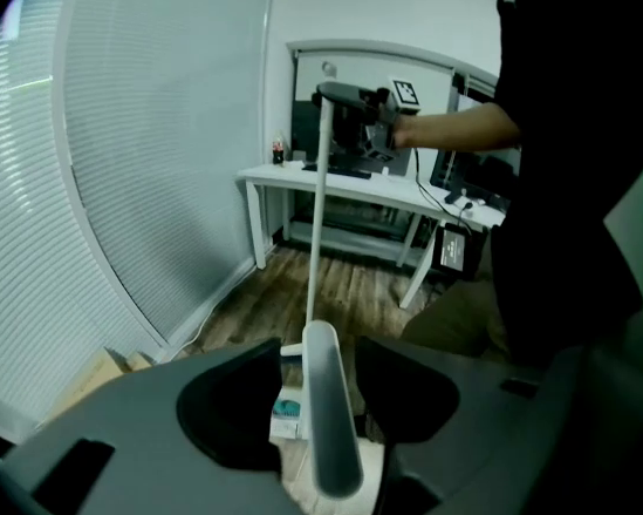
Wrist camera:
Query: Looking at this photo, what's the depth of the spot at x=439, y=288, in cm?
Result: 135.0 cm
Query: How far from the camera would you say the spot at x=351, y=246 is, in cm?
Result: 164.4 cm
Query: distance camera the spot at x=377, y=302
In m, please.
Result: 1.185 m
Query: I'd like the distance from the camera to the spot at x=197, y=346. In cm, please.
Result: 76.9 cm
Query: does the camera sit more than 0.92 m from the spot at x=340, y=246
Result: Yes
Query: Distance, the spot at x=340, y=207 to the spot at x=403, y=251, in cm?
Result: 97.9 cm
